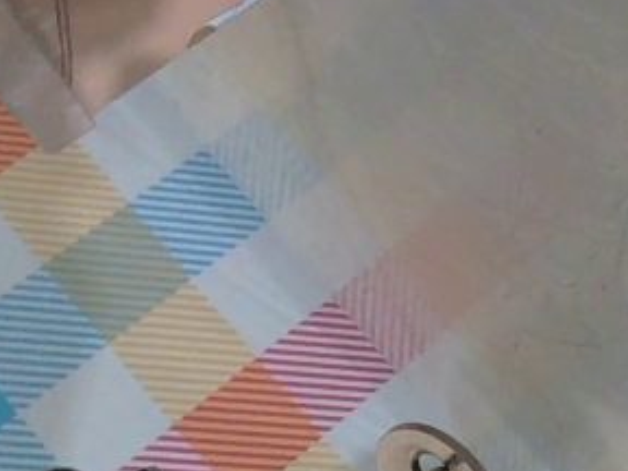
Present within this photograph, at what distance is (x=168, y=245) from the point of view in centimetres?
77.3

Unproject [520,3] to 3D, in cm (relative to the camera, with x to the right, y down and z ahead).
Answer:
(3.9, -4.4, 16.0)

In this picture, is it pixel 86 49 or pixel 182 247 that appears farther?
pixel 182 247

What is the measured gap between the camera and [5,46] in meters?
0.197

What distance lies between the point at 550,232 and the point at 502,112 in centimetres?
4.0

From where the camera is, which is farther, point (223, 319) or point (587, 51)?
point (223, 319)

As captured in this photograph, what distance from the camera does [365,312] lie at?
587mm

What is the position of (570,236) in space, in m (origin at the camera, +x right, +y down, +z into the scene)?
(0.065, 0.000, 0.211)

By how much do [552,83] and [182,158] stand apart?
644 mm

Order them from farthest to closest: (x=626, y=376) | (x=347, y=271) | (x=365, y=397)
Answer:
(x=365, y=397) → (x=347, y=271) → (x=626, y=376)

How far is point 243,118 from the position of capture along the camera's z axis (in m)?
0.480

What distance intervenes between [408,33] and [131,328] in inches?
23.00

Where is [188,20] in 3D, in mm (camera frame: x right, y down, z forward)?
(-32, -56, 234)

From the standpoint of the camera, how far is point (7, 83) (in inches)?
8.13

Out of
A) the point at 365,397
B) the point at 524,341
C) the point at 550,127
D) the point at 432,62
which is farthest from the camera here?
the point at 365,397

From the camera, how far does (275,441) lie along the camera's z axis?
2.398ft

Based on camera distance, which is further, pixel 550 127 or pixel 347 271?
pixel 347 271

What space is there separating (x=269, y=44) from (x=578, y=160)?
0.178 metres

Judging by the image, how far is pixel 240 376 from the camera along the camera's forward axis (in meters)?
0.745

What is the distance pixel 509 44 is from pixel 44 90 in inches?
4.39

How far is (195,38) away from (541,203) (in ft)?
0.342

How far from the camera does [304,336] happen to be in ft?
2.468

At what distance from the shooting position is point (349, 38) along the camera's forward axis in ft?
0.835
